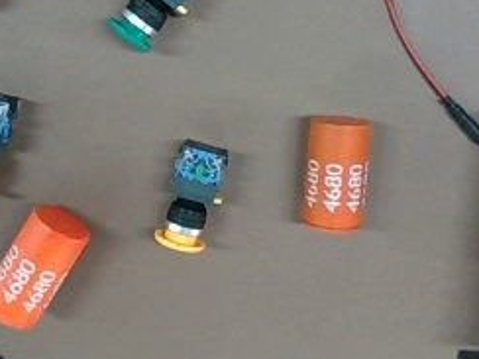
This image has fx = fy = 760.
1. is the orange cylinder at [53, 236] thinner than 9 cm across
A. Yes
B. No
A
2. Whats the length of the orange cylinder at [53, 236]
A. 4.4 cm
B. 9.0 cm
B
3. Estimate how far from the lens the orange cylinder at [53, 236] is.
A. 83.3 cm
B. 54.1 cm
B
